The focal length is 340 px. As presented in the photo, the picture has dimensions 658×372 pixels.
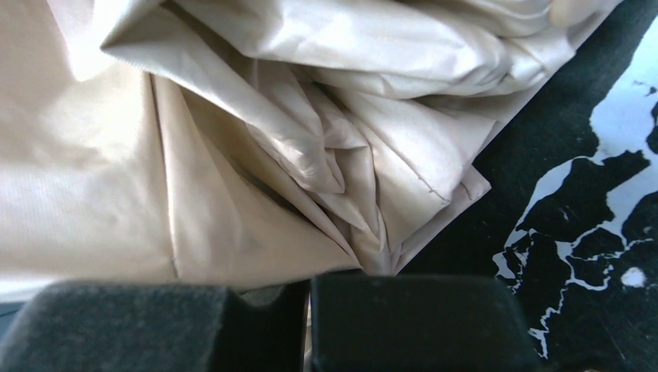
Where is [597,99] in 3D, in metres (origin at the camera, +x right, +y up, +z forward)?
(0.060, 0.020, 0.075)

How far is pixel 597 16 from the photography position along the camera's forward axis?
6.7 centimetres

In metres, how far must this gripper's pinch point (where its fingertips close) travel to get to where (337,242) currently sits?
0.06

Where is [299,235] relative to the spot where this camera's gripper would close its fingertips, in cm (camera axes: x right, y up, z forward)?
(0.1, 0.6, -6.9)

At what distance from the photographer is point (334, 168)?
8.3 cm

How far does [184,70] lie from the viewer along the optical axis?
2.49 inches

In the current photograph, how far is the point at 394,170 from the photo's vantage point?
0.285ft

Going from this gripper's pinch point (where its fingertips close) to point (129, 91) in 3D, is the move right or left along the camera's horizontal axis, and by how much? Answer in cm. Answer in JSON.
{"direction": "left", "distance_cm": 3.3}

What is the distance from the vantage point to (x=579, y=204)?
0.08m

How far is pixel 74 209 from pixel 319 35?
2.23 inches

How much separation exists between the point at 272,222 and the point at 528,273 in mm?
72

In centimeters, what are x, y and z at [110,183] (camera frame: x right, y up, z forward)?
(-4.1, 0.1, 6.2)

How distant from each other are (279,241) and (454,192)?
46 mm

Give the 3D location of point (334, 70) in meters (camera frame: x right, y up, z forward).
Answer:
(0.001, 0.026, 0.074)

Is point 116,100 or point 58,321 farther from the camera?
point 116,100

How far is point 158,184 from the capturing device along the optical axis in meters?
0.06

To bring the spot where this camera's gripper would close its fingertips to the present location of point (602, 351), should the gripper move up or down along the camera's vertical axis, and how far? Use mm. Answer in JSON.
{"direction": "down", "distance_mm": 23}

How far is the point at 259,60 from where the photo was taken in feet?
0.24

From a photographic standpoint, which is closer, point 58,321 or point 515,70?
point 58,321

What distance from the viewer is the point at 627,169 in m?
0.07

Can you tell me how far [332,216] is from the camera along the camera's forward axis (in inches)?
3.46

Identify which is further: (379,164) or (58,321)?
(379,164)

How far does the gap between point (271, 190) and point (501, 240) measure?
6.7cm

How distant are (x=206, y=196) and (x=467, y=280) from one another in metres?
0.05
